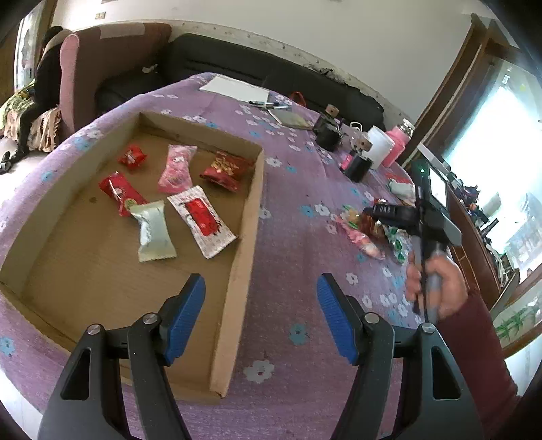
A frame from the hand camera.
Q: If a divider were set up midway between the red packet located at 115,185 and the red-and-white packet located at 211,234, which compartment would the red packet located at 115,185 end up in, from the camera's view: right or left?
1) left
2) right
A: 1
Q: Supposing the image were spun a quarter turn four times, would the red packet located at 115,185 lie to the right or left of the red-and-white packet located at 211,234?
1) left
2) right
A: 1
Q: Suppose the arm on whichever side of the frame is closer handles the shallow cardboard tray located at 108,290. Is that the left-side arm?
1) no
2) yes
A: 2
